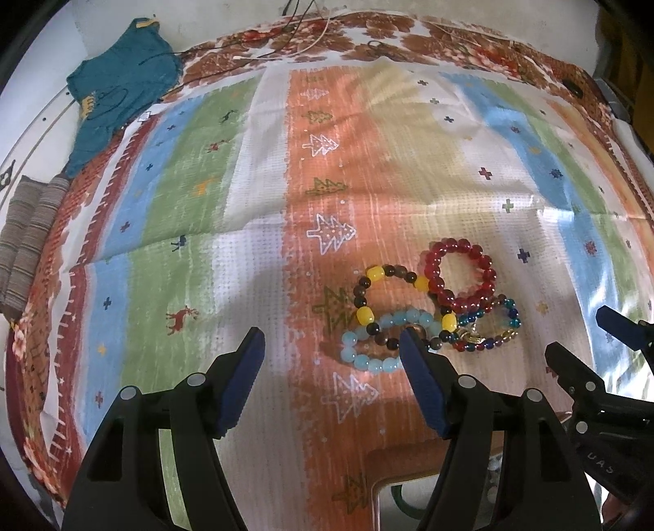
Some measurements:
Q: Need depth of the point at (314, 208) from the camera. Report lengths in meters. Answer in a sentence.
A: The image puts the point at (314, 208) at a depth of 0.223 m.
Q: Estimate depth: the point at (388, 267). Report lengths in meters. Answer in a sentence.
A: The distance between the camera and the point at (388, 267) comes out to 0.203 m.
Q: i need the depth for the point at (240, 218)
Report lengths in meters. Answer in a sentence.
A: The point at (240, 218) sits 0.229 m from the camera.
